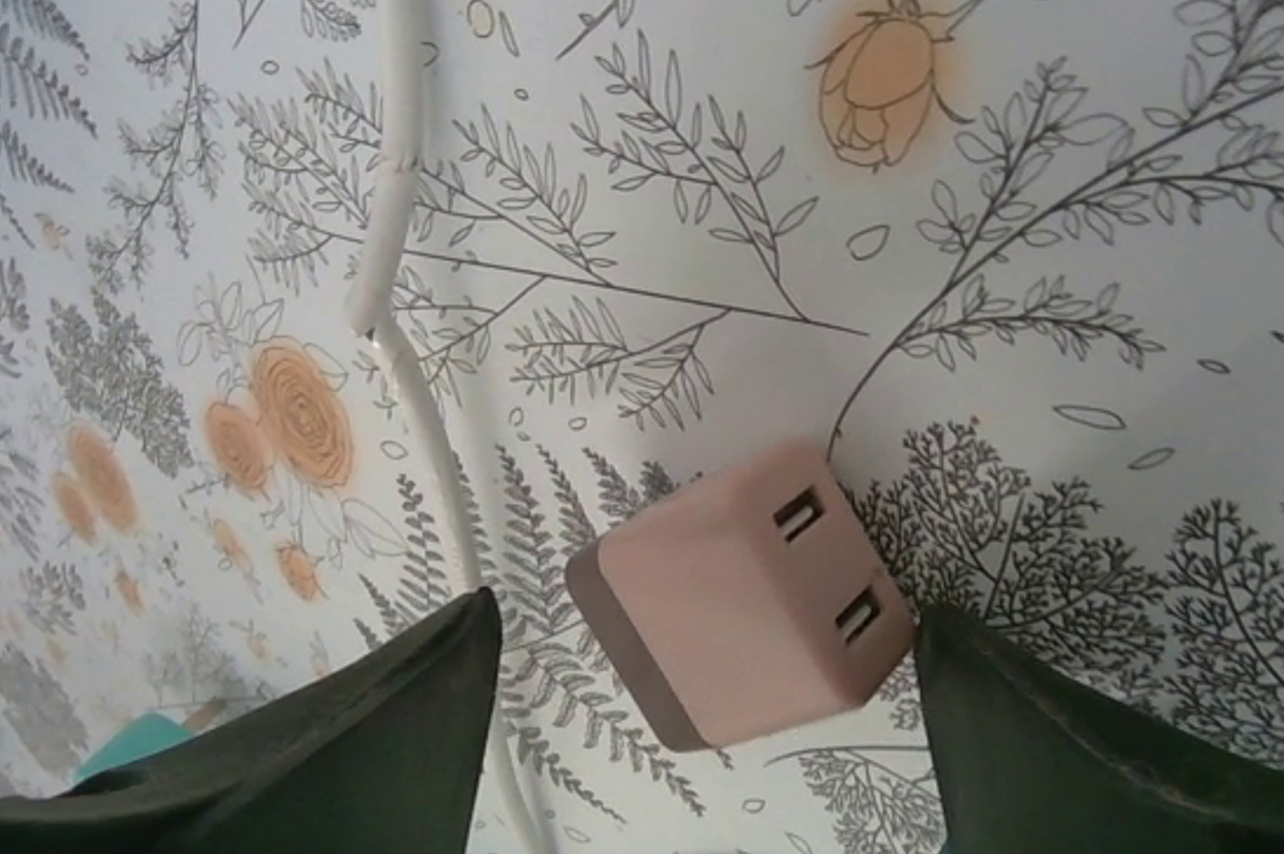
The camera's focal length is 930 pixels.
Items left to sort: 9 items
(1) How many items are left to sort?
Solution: 9 items
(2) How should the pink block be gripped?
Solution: Gently, by two opposite sides.
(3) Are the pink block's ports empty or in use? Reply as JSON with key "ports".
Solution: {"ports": "empty"}
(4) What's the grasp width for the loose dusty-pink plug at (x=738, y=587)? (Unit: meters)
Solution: 0.049 m
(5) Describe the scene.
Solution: A pink, cube-like block with two USB-style ports sits between two dark gripper fingers. A white cable runs down the left over a pale surface printed with leafy branches and orange flowers. Part of a teal object shows at the lower left.
